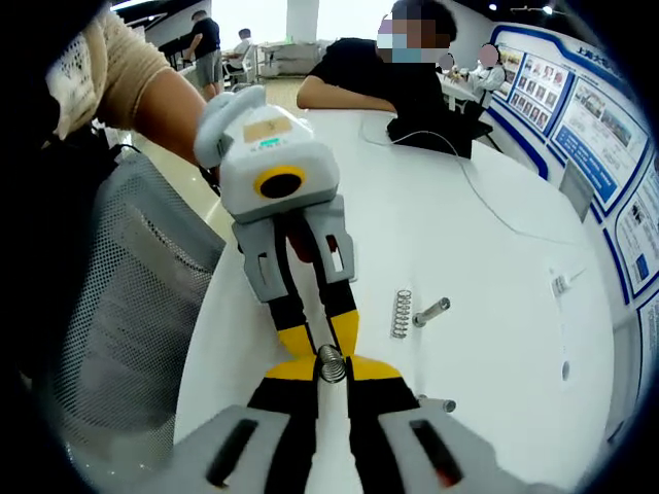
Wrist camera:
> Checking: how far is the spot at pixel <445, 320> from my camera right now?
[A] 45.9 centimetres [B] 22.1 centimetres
[B] 22.1 centimetres
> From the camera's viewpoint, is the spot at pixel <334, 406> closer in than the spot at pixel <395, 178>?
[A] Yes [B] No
[A] Yes
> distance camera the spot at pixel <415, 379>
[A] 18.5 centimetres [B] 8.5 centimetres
[A] 18.5 centimetres
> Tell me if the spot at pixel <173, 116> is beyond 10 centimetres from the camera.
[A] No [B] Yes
[B] Yes
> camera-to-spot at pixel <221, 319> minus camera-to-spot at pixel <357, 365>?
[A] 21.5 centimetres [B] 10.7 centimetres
[B] 10.7 centimetres
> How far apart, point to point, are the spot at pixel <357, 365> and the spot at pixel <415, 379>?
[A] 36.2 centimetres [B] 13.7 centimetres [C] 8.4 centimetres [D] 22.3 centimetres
[B] 13.7 centimetres
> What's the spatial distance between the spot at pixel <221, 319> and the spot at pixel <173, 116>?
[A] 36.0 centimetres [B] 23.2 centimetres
[B] 23.2 centimetres
